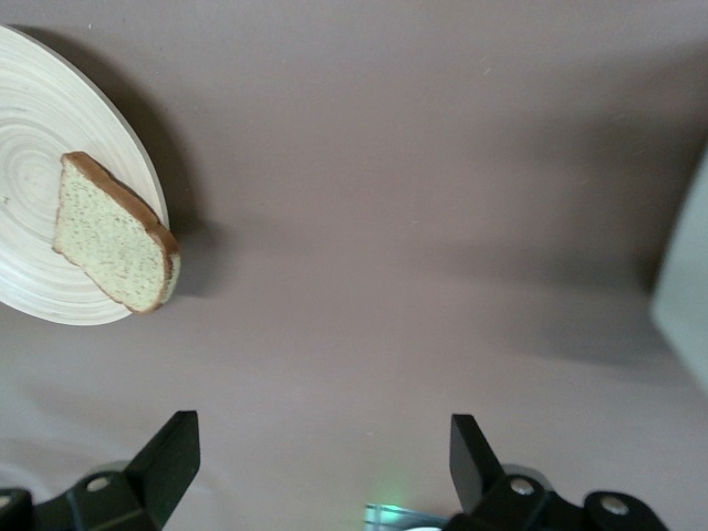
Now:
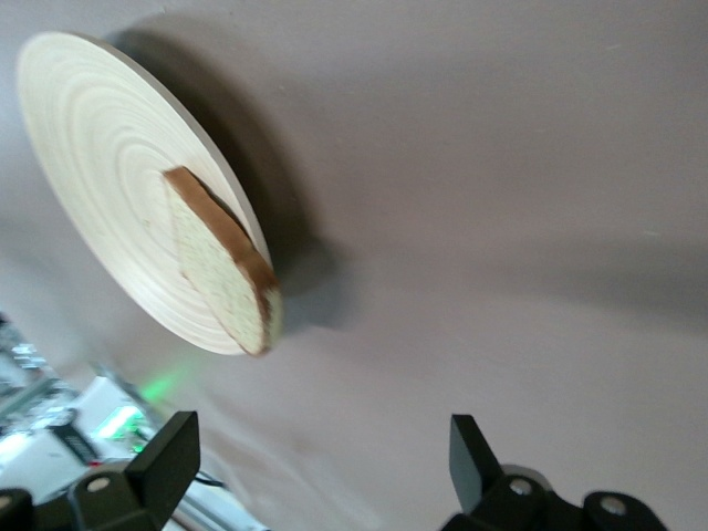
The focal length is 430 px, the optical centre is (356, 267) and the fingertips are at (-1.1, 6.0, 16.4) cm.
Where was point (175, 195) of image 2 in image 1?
[76, 174]
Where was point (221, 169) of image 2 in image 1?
[143, 156]
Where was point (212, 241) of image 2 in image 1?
[121, 214]
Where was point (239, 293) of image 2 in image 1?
[142, 257]
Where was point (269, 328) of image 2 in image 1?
[168, 285]
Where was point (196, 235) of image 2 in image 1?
[96, 210]
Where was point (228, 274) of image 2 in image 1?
[133, 242]
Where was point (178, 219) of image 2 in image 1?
[70, 196]
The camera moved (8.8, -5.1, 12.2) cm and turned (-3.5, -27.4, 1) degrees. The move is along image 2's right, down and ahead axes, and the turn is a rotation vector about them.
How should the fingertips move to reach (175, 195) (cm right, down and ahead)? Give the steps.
Match in image 1: (76, 174)
Lens distortion: small
Corrected for the turn = (76, 174) rotated by (3.5, 27.4, -1) degrees = (310, 166)
Parallax in x = 310 − 175 = 135 px
Pixels from centre = 310 − 356 = -46 px
Depth = (focal length × move right − pixels from centre × move ahead) ÷ parallax = (430 × 8.8 − (-46) × 12.2) ÷ 135 = (3784 − (-561.2)) ÷ 135 = 4345.2 ÷ 135 = 32.2 cm
Right of the camera ≈ -13.7 cm
Down from the camera ≈ -5.4 cm
From the fingertips = (right, down, depth) − fingertips = (-13.7, -5.4, 32.2) − (-1.1, 6.0, 16.4) = (-12.6, -11.4, 15.8) cm
Between the fingers? no
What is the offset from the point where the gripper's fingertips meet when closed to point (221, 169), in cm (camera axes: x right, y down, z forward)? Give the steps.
Match in image 1: (143, 156)
Lens distortion: small
Corrected for the turn = (143, 156) rotated by (3.5, 27.4, -1) degrees = (361, 142)
Parallax in x = 361 − 221 = 140 px
Pixels from centre = 361 − 356 = 5 px
Depth = (focal length × move right − pixels from centre × move ahead) ÷ parallax = (430 × 8.8 − 5 × 12.2) ÷ 140 = (3784 − 61) ÷ 140 = 3723 ÷ 140 = 26.6 cm
Right of the camera = (x − centre x) × depth ÷ focal length = (221 − 356) × 26.6 ÷ 430 = -8.4 cm
Down from the camera = (y − centre y) × depth ÷ focal length = (169 − 267) × 26.6 ÷ 430 = -6.1 cm
From the fingertips = (right, down, depth) − fingertips = (-8.4, -6.1, 26.6) − (-1.1, 6.0, 16.4) = (-7.3, -12.1, 10.2) cm
Between the fingers? no
